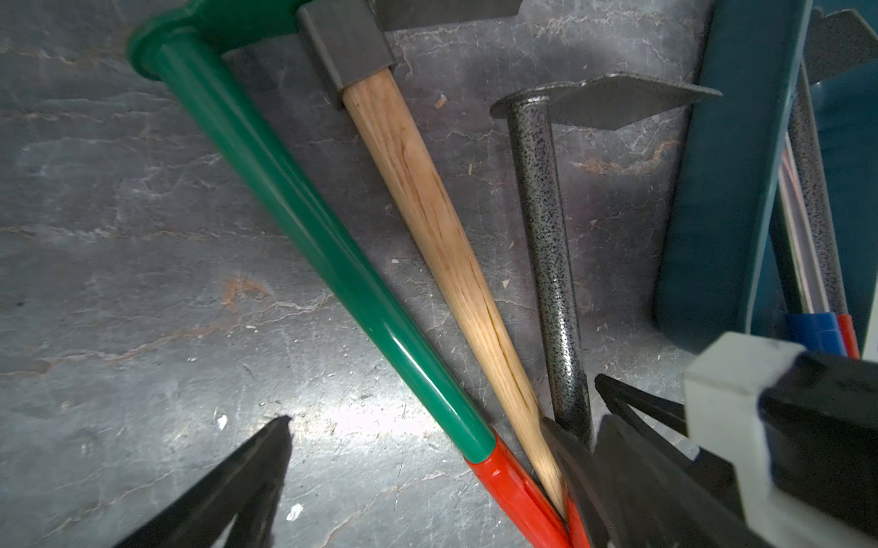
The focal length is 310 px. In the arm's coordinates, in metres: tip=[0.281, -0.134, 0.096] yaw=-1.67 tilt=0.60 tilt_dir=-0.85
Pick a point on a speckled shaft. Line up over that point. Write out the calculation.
Speckled shaft: at (528, 115)
Where the gripper would land: (377, 357)
Error right in the picture ≈ 0.068 m
Error up in the picture ≈ 0.119 m
Picture right, in the arm's axes = (cos(yaw), sin(yaw)) = (cos(-1.67), sin(-1.67)) = (-0.099, -0.995)
Picture up, in the arm's axes = (-sin(yaw), cos(yaw)) = (0.995, -0.099)
Move = error right * picture right + error up * picture up = 0.068 * (-0.099, -0.995) + 0.119 * (0.995, -0.099) = (0.112, -0.079) m
Goal = tip + move = (0.281, -0.134) + (0.112, -0.079) = (0.393, -0.213) m
Distance to move = sqrt(0.112^2 + (-0.079)^2) = 0.137 m
Lined up already (within 0.02 m)? 0.137 >= 0.02, so no
